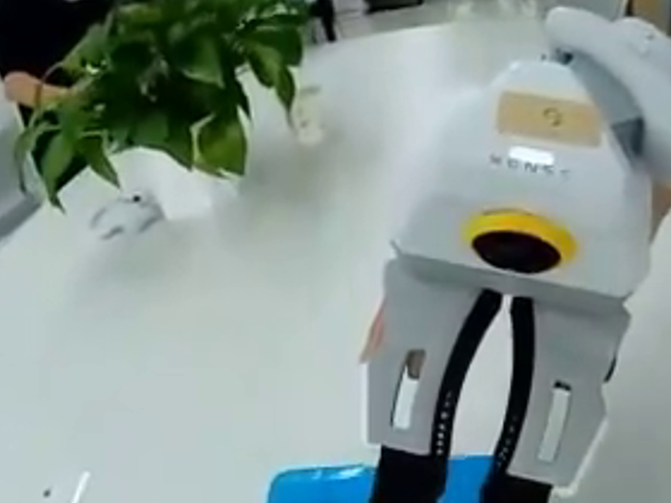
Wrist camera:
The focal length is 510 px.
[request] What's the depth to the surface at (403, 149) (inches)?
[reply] around 27.2 inches
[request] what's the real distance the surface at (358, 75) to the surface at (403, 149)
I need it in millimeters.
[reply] around 536 millimeters
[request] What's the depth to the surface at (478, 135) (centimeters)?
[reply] around 11.1 centimeters
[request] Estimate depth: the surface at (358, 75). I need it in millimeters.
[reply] around 1149 millimeters
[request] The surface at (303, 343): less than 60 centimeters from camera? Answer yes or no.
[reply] yes
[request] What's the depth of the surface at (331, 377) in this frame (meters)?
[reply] around 0.366 meters
